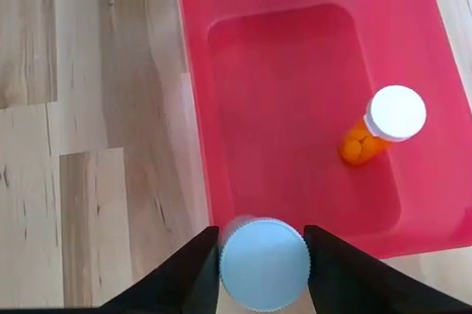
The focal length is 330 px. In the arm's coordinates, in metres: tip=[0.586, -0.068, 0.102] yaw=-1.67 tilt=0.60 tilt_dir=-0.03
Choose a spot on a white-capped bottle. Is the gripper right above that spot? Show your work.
White-capped bottle: pixel (265, 262)
Spot straight below the gripper: (266, 239)
Gap right in the picture ≈ -0.001 m
Gap up in the picture ≈ -0.008 m
Picture right, in the arm's axes = (cos(yaw), sin(yaw)) = (cos(-1.67), sin(-1.67)) = (-0.099, -0.995)
Picture up, in the arm's axes = (-sin(yaw), cos(yaw)) = (0.995, -0.099)
Move = gap right * picture right + gap up * picture up = -0.001 * (-0.099, -0.995) + (-0.008) * (0.995, -0.099) = (-0.008, 0.002) m
New position = tip + move = (0.586, -0.068) + (-0.008, 0.002) = (0.578, -0.066) m
Distance to move = sqrt((-0.008)^2 + 0.002^2) = 0.008 m
Lined up (within 0.02 m)? 0.008 < 0.02, so yes
